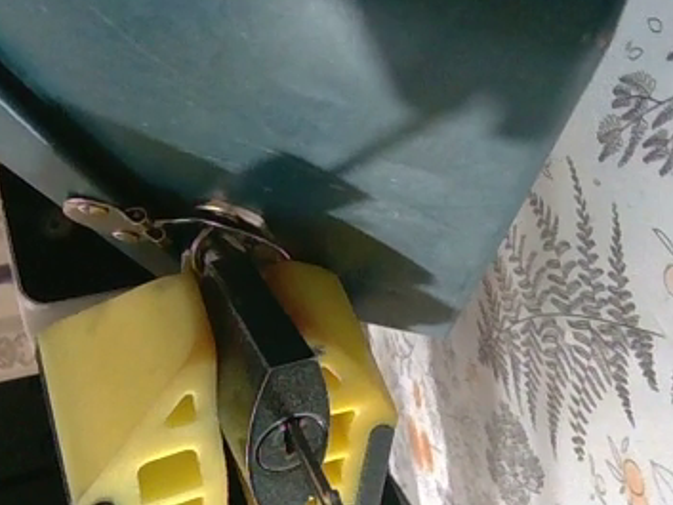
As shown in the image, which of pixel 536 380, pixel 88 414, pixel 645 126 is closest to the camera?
pixel 88 414

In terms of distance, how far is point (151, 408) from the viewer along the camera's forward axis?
0.363ft

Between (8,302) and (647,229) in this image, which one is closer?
(647,229)

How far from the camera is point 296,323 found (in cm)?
11.9

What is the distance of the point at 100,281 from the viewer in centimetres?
20.3

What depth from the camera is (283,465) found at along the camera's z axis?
11.6cm

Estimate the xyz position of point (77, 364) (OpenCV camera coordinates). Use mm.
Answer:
(-42, 18, 122)

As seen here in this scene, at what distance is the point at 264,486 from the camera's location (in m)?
0.116

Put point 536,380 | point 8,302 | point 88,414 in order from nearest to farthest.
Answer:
1. point 88,414
2. point 536,380
3. point 8,302

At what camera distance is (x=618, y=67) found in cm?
18.3

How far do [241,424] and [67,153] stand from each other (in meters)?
0.046

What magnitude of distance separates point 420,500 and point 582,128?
0.414 metres

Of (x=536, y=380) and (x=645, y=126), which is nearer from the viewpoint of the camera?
(x=645, y=126)

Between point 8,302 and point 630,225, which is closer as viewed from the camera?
point 630,225

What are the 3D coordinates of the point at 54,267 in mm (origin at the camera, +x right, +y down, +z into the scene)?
(-75, 4, 198)

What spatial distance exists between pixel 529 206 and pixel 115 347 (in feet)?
0.566

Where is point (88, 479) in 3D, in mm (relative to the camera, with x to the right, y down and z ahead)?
(-38, 35, 114)

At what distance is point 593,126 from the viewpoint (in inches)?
7.84

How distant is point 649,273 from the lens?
7.16 inches

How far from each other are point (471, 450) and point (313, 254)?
0.280 metres

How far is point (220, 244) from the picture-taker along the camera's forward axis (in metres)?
0.118

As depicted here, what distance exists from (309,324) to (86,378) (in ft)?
0.121
